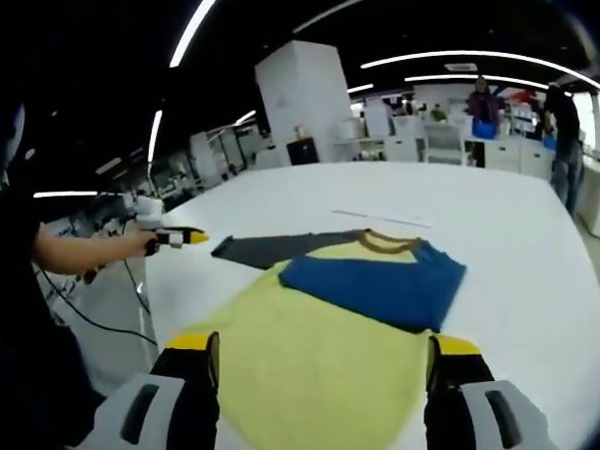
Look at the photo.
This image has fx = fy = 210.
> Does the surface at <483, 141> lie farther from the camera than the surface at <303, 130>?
No
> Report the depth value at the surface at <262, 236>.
The surface at <262, 236> appears at a camera distance of 23 inches.
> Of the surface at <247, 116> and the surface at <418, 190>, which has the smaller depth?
Weighing the surface at <247, 116> against the surface at <418, 190> for camera distance, the nearer is the surface at <418, 190>.
